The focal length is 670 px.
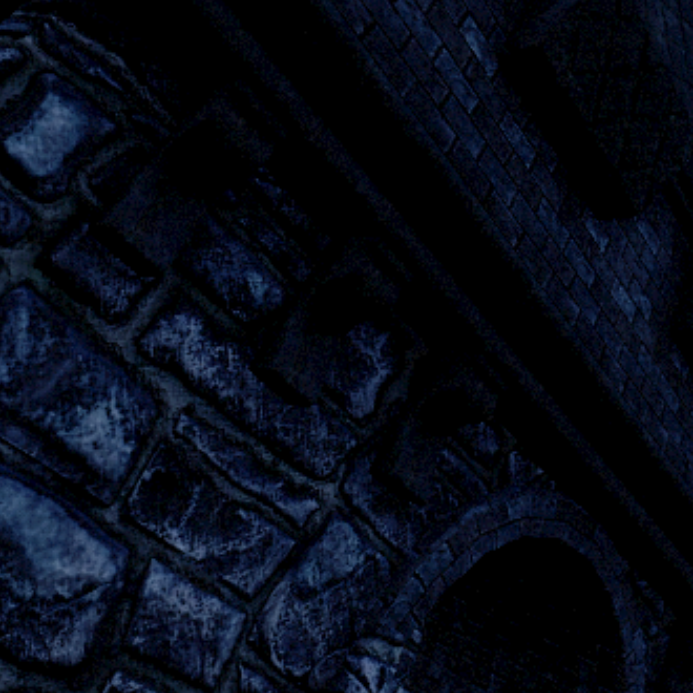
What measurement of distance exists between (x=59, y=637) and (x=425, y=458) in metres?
2.00

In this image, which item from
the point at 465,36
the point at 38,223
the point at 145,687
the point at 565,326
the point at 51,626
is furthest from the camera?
the point at 565,326

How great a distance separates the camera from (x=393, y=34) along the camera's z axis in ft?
10.3

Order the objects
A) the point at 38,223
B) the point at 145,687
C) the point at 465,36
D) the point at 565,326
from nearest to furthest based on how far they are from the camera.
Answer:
the point at 38,223
the point at 145,687
the point at 465,36
the point at 565,326

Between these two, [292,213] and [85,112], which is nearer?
[85,112]

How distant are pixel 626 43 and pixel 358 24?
170 cm

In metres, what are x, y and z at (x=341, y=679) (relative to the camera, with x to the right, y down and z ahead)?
(-0.03, 1.71, 3.73)

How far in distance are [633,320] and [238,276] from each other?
2.91 metres

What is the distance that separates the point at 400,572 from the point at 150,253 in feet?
7.79

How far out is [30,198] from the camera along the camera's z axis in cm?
261

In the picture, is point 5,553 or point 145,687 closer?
point 5,553

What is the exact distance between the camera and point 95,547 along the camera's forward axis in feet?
9.48

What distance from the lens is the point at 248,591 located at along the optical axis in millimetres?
3390

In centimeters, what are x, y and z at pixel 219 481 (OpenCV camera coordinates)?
(-60, 62, 325)

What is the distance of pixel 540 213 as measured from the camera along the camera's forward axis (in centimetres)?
396

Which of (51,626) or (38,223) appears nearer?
(38,223)

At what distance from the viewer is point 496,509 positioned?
445 cm

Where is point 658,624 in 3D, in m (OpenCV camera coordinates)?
(2.67, 2.34, 6.09)

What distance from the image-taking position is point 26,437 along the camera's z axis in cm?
268

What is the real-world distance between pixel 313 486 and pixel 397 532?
71 centimetres

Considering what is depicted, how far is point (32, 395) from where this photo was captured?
2680 mm

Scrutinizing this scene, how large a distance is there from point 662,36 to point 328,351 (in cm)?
269

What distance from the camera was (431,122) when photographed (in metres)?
3.33
